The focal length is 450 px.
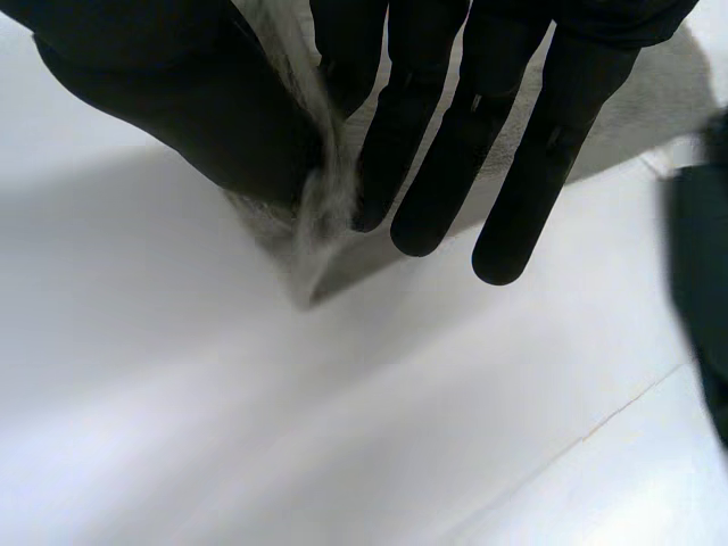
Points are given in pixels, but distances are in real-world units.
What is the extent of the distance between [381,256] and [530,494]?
16.7cm

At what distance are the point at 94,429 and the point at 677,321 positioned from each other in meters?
0.328

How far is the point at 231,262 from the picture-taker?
0.214 metres

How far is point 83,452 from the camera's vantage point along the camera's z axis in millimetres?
203

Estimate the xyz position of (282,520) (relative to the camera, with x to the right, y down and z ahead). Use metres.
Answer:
(-0.039, 0.126, 0.223)

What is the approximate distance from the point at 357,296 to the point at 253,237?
59 mm

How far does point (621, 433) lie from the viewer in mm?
271

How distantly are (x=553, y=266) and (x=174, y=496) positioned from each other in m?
0.228

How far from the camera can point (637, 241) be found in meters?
0.263

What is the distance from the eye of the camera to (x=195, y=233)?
210 millimetres

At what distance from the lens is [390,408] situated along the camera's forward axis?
0.237 meters

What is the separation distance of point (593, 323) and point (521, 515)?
4.69 inches

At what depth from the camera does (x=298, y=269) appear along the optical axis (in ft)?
0.725

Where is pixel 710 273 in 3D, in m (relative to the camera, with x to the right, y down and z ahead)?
(0.208, 0.003, 0.264)

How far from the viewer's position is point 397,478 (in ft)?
0.784

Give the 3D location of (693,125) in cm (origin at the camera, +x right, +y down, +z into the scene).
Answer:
(20.6, -8.9, 27.5)

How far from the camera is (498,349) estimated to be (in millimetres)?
247

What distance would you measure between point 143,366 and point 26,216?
0.274 ft
